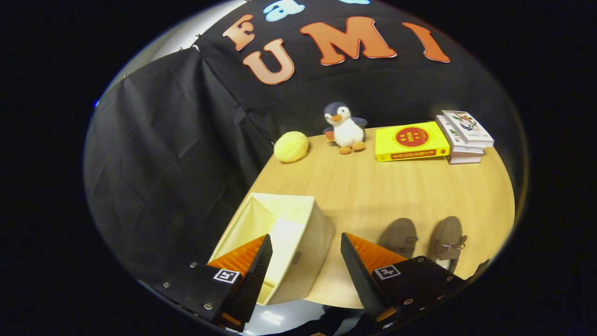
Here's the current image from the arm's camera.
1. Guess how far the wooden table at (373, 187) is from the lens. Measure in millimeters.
Roughly 424 millimeters
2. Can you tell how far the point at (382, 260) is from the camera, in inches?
Roughly 3.2 inches
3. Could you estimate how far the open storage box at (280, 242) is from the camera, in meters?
Roughly 0.408 meters
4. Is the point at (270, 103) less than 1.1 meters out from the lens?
Yes
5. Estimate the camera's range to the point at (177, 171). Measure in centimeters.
Roughly 69.5 centimeters
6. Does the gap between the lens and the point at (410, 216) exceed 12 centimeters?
Yes
